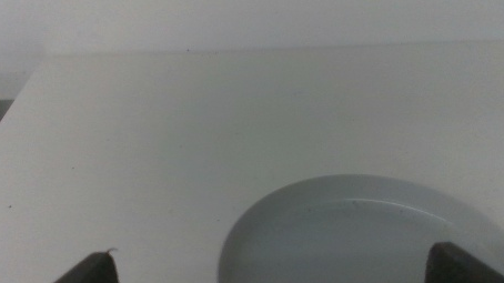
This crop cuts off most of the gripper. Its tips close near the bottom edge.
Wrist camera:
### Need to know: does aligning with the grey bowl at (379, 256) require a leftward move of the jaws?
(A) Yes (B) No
(B)

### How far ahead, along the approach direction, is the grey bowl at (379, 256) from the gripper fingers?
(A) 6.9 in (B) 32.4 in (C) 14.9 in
(A)

